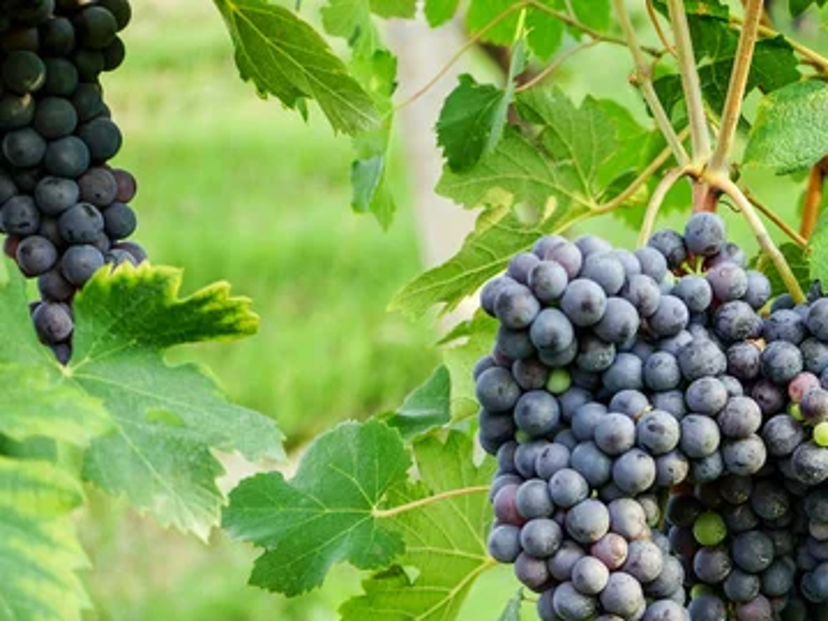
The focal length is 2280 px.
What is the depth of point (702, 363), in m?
0.699
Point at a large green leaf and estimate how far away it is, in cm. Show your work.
Position in the image: (531, 190)
Edges: (402, 310), (616, 109)
Apparent size = √((616 − 402)² + (310 − 109)²) = 294 px
Actual size ≈ 10.8 cm
Distance = focal length × actual size ÷ apparent size = 2280 × 10.8 ÷ 294 = 83.8 cm
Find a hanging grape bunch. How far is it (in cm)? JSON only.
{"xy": [743, 488], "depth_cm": 73.0}
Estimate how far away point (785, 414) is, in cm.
71.2
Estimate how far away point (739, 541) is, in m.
0.740
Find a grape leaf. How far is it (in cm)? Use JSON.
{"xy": [420, 573], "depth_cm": 82.2}
